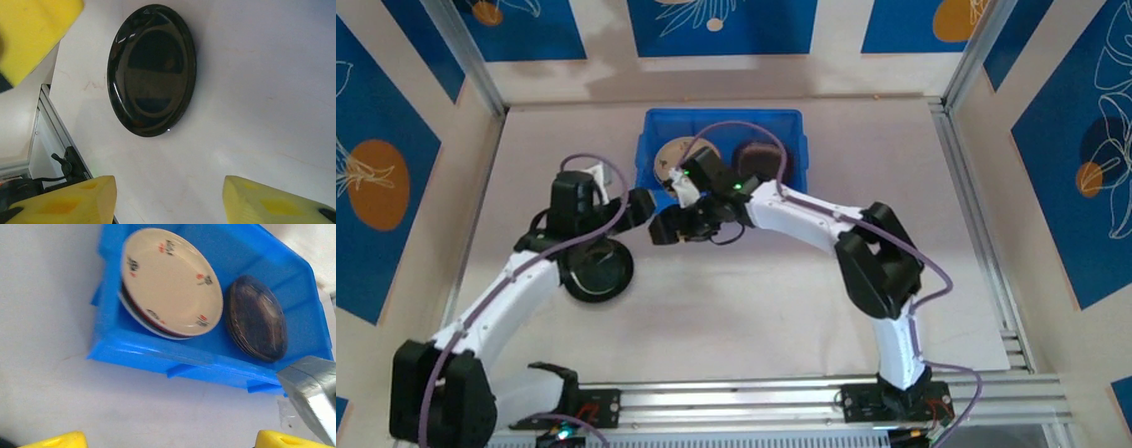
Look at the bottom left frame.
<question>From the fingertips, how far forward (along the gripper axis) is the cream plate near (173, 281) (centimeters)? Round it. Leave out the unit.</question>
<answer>25</answer>
